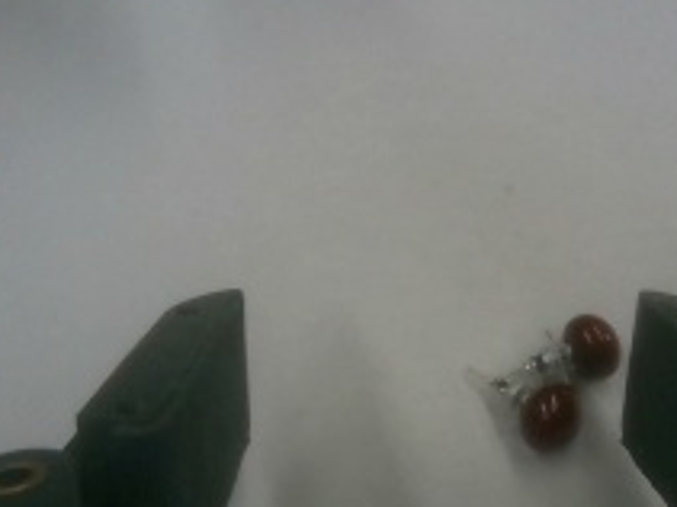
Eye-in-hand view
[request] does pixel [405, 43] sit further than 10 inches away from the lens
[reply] No
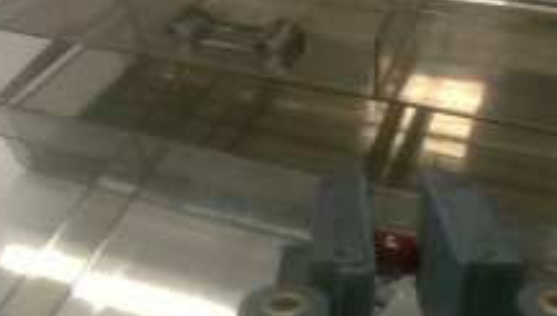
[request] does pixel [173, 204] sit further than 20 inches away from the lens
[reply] No
